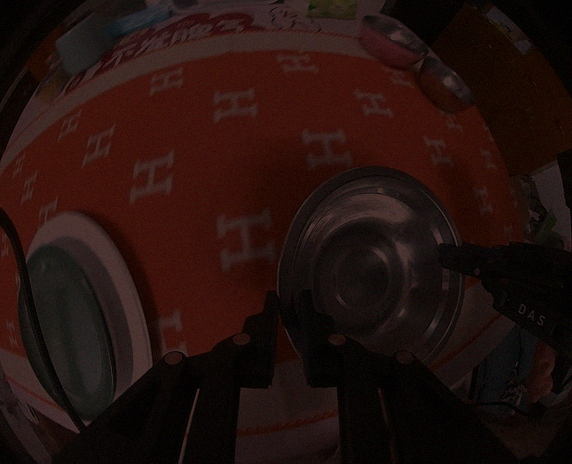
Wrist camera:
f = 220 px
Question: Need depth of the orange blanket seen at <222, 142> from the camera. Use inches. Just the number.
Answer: 8

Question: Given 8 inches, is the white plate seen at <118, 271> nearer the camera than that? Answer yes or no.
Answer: Yes

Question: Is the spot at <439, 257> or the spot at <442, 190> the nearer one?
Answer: spot at <439, 257>

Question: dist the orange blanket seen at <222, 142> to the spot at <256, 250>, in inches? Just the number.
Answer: 4

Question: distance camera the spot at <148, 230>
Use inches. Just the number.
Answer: 7

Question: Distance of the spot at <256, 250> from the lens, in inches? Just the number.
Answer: 7

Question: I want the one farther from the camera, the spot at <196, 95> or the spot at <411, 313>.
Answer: spot at <196, 95>

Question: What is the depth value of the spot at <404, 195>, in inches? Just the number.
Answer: 6

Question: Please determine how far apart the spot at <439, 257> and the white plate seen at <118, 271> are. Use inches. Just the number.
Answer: 10

